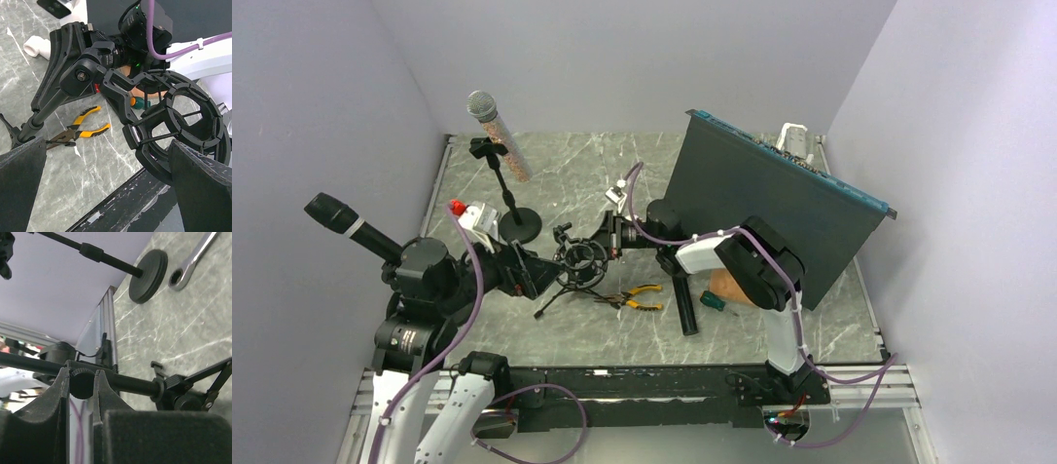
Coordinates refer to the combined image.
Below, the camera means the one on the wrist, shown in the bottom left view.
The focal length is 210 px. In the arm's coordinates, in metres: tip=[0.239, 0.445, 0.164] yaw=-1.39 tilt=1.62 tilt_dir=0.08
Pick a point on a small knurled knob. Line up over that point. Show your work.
Small knurled knob: pixel (81, 382)
Spot straight below the gripper: (180, 404)
Error right in the image ~ 0.000 m
Error up in the image ~ -0.009 m (measured parallel to the ground, though from here the point appears above the landing spot)
Image right, in the arm's axes = (cos(yaw), sin(yaw)) = (cos(-1.39), sin(-1.39)) = (0.180, -0.984)
Image up, in the arm's axes = (-sin(yaw), cos(yaw)) = (0.984, 0.180)
Move = error right * image right + error up * image up = 0.000 * (0.180, -0.984) + (-0.009) * (0.984, 0.180) = (-0.009, -0.002) m
New position = tip + move = (0.239, 0.445) + (-0.009, -0.002) = (0.230, 0.443) m
Distance to move = sqrt((-0.009)**2 + (-0.002)**2) = 0.009 m
Lined up to begin with (within 0.02 m)? 0.009 < 0.02, so yes
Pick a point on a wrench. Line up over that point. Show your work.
Wrench: pixel (194, 256)
Spot straight below the gripper: (180, 404)
Error right in the image ~ 0.074 m
Error up in the image ~ 0.213 m
Image right, in the arm's axes = (cos(yaw), sin(yaw)) = (cos(-1.39), sin(-1.39)) = (0.180, -0.984)
Image up, in the arm's axes = (-sin(yaw), cos(yaw)) = (0.984, 0.180)
Move = error right * image right + error up * image up = 0.074 * (0.180, -0.984) + 0.213 * (0.984, 0.180) = (0.223, -0.034) m
New position = tip + move = (0.239, 0.445) + (0.223, -0.034) = (0.462, 0.411) m
Distance to move = sqrt(0.223**2 + (-0.034)**2) = 0.226 m
Lined up to begin with (within 0.02 m)? 0.226 >= 0.02, so no
